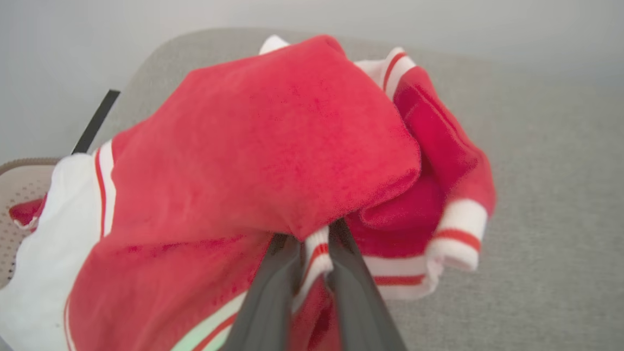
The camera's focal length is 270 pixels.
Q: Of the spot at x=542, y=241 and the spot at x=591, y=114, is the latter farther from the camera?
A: Yes.
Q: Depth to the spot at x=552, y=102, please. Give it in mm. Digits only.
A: 244
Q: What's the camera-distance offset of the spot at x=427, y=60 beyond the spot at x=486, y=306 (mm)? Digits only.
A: 103
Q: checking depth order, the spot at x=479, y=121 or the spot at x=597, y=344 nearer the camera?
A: spot at x=597, y=344
